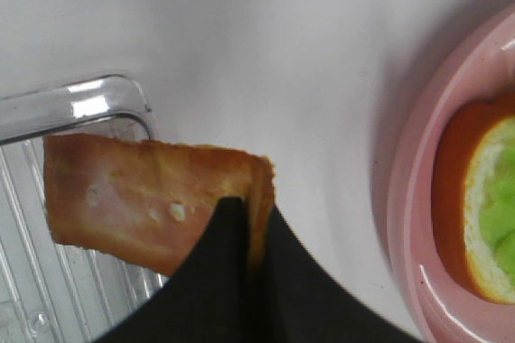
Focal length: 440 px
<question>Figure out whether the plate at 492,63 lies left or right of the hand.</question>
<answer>Looks like right.</answer>
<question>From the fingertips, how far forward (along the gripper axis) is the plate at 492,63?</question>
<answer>101 millimeters forward.</answer>
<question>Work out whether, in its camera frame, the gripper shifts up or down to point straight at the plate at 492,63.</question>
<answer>That's a move up.</answer>
